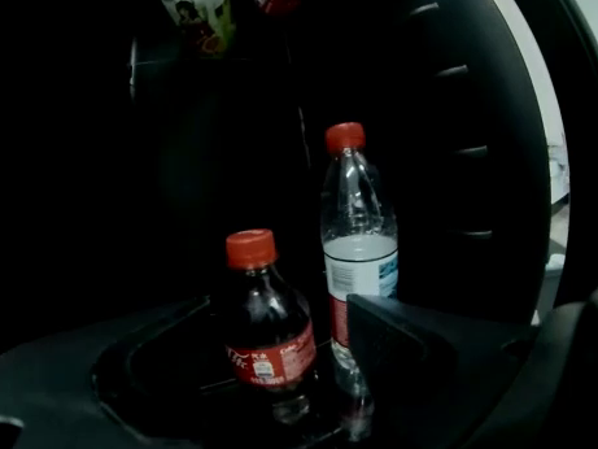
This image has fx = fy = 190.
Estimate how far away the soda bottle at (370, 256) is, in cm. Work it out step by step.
True size ≈ 6.0 cm
Edges: (324, 260), (397, 255)
Apparent size = √((397 − 324)² + (260 − 255)²) = 73 px
Distance from the camera = focal length × true size ÷ apparent size = 190 × 6.0 ÷ 73 = 15.6 cm
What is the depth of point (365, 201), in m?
0.14
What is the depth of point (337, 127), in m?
0.15
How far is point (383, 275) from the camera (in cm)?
13.8
